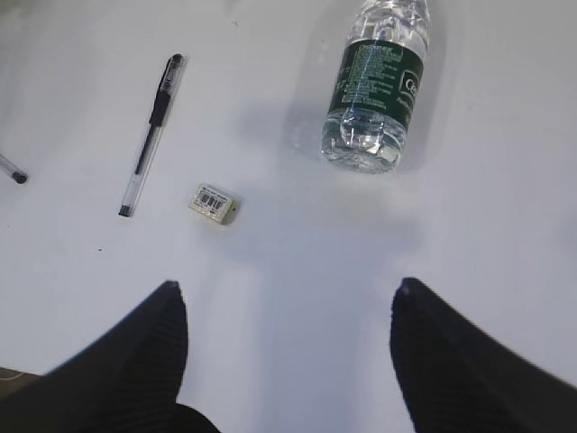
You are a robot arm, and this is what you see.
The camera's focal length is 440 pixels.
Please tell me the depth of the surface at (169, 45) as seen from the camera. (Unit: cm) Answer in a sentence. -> The surface at (169, 45) appears at a camera distance of 40.8 cm.
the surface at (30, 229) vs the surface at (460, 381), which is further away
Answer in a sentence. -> Ranking the surface at (30, 229) and the surface at (460, 381) by depth, the farther comes out as the surface at (30, 229).
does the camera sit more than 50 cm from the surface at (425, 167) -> No.
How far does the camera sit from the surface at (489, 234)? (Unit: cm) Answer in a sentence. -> From the viewpoint of this photo, the surface at (489, 234) is 32.3 cm away.
